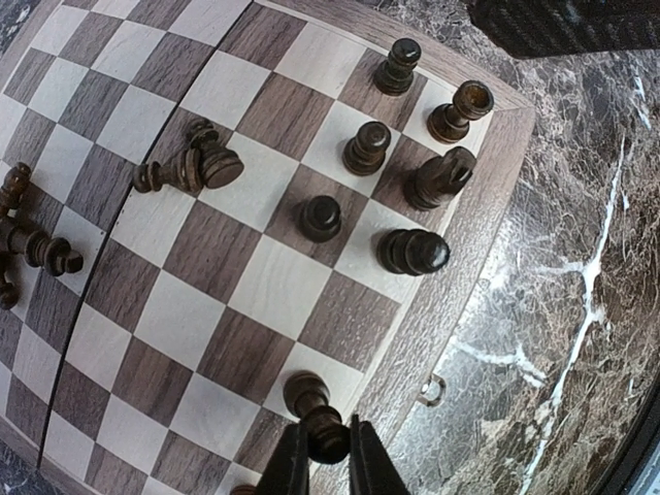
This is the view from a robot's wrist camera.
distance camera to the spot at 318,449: 3.1 inches.
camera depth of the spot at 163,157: 5.1 inches.
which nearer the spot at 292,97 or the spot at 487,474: The spot at 292,97.
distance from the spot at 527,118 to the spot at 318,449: 6.3 inches.
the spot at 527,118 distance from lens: 5.5 inches.
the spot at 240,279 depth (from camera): 5.1 inches.
